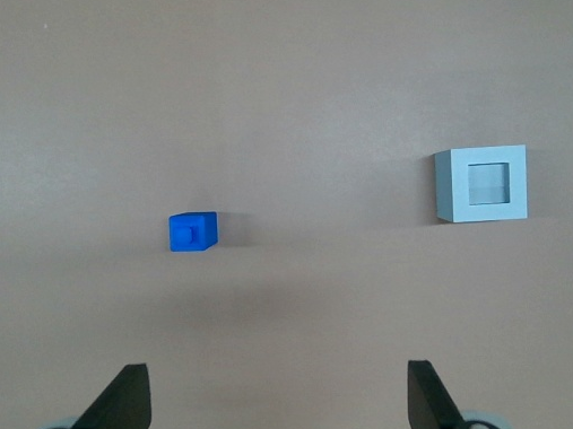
camera range to the point at <526, 350> (meters)	0.607
the point at <511, 334> depth value (meters)	0.607
the point at <315, 84> depth value (meters)	0.603
lens-to-point at <485, 340> distance (meters)	0.611
viewer distance to the point at <66, 106> (meters)	0.636
depth to the point at <294, 31> (meters)	0.600
distance from the point at <511, 334> to the point at <294, 31> (meters)	0.530
depth of the point at <478, 399> (meters)	0.618
